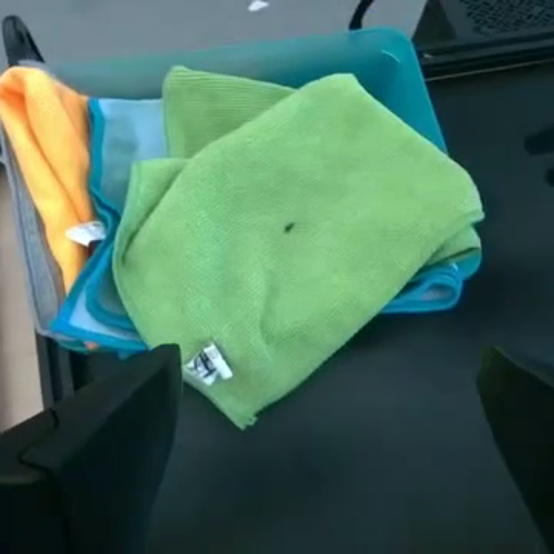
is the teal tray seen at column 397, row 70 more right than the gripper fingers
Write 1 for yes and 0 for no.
1
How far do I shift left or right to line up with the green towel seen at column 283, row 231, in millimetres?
Left by 13mm
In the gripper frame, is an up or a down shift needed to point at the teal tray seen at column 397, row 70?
Up
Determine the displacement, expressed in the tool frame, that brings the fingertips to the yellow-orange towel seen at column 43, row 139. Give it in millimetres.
Left by 147mm; up by 36mm; forward by 190mm
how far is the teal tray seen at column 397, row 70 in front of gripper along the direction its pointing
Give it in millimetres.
281mm
